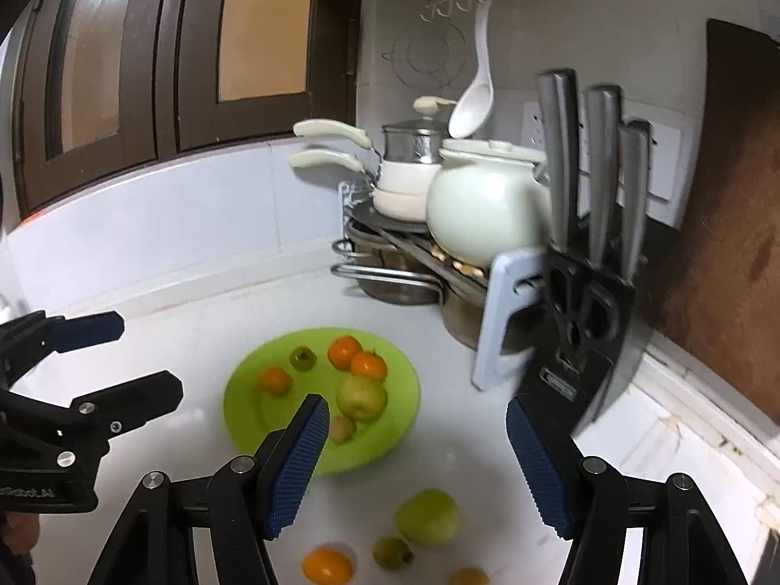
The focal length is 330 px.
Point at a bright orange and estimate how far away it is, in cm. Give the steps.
Position in the image: (342, 347)
Edges: (333, 365), (353, 337)
Apparent size = √((353 − 333)² + (365 − 337)²) = 34 px
Actual size ≈ 4.1 cm
Distance from the camera = focal length × actual size ÷ apparent size = 330 × 4.1 ÷ 34 = 39.8 cm
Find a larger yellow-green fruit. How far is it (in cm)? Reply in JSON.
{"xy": [429, 517], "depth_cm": 20.5}
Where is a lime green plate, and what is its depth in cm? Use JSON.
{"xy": [253, 413], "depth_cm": 31.3}
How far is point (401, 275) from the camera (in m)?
0.474
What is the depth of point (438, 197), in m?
0.336
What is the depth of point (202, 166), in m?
0.426
